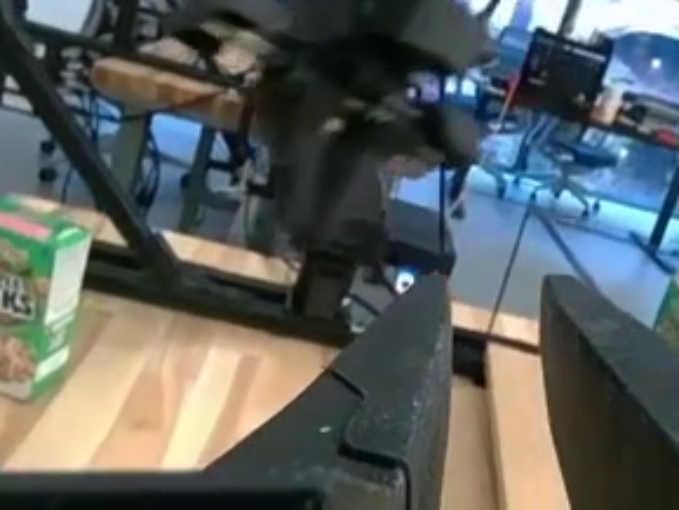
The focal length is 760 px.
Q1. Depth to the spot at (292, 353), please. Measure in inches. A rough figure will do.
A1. It's roughly 29 in from the lens.

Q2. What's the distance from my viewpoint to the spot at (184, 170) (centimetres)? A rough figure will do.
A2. It's about 295 cm away.

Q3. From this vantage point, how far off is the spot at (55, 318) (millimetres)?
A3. It's about 563 mm away.

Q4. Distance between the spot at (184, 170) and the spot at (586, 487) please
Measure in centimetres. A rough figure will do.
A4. 295 cm or so.

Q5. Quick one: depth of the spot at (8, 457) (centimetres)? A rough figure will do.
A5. Roughly 52 cm from the viewpoint.

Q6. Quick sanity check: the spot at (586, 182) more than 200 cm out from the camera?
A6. yes

